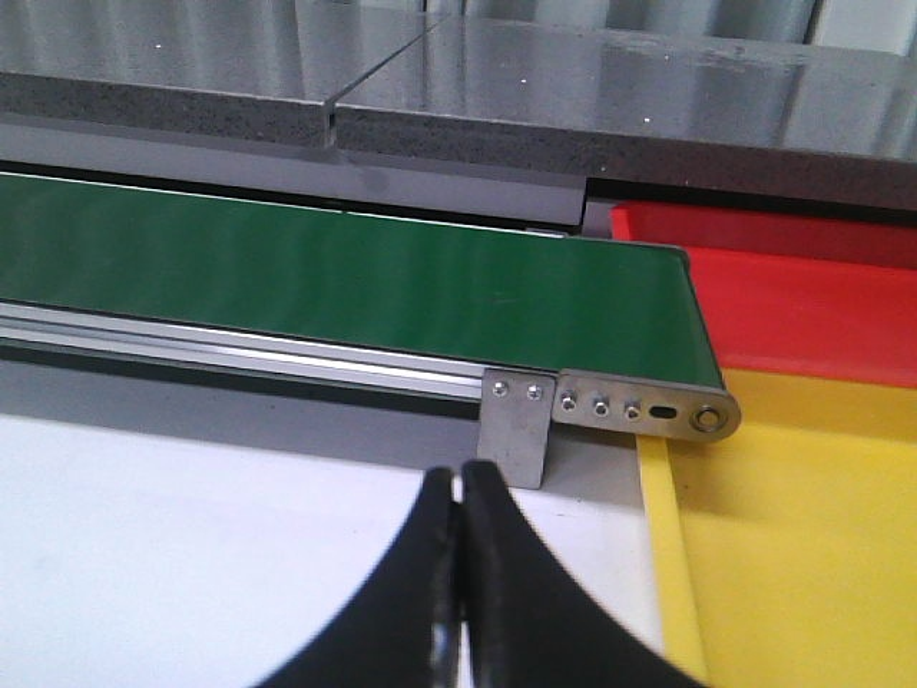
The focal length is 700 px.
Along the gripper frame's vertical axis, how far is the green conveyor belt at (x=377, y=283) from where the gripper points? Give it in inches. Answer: Shift 1.5 in down.
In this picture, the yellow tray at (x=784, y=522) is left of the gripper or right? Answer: That's right.
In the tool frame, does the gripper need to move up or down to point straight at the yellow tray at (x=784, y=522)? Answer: The gripper should go down.
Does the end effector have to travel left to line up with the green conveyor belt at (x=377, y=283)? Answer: Yes.
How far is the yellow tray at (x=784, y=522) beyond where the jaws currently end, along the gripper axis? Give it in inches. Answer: That'd be 7.1 in.
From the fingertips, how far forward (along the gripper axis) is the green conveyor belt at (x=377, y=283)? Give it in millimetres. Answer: Something like 265 mm.
